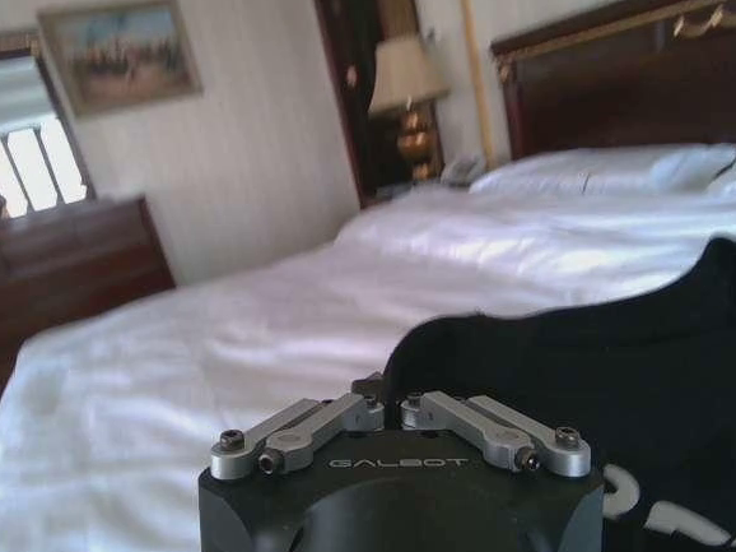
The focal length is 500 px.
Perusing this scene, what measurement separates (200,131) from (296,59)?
88.9cm

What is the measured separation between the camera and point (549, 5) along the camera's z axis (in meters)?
2.026

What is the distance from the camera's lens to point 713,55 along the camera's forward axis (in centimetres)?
157.4

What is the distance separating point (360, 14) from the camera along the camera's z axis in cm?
349.7

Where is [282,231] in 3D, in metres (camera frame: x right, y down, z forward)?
(-0.649, -0.336, 3.770)

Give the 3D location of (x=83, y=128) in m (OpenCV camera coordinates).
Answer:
(-1.752, -0.910, 3.018)

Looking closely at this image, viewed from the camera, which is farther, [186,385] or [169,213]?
[169,213]

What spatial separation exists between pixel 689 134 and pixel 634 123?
0.654 ft

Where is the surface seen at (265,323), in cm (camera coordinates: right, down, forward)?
(-23.2, 10.6, 112.9)

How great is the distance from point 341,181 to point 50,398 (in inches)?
122.46

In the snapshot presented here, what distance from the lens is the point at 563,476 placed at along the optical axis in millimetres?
89

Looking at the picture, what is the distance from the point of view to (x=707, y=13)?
1543 millimetres

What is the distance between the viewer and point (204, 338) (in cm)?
112.8

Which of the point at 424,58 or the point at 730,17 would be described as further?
the point at 424,58

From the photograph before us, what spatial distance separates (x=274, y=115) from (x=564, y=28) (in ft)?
7.238

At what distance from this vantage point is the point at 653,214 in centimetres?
105.6

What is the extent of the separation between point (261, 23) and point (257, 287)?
272.2cm

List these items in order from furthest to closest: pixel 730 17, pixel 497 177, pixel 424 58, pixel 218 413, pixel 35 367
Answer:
pixel 424 58 > pixel 497 177 > pixel 730 17 > pixel 35 367 > pixel 218 413

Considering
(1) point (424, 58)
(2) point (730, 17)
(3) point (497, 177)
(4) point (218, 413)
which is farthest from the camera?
(1) point (424, 58)

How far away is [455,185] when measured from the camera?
237.4 centimetres

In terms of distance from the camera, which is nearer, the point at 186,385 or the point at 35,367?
the point at 186,385

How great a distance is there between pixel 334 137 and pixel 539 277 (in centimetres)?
305.1

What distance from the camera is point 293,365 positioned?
36.70 inches
